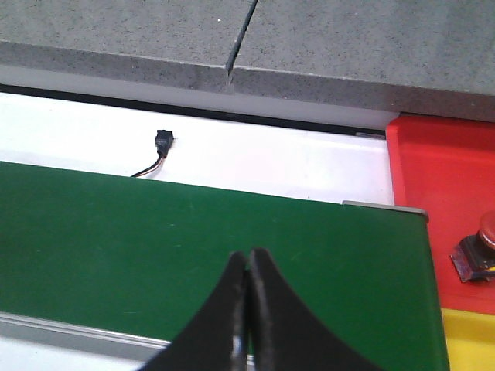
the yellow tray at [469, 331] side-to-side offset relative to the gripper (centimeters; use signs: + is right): 20
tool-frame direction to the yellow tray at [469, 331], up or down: down
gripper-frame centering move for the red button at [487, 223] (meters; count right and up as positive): 0.21, -0.09
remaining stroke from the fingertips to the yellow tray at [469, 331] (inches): 7
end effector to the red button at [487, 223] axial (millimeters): 209
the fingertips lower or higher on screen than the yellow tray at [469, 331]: higher
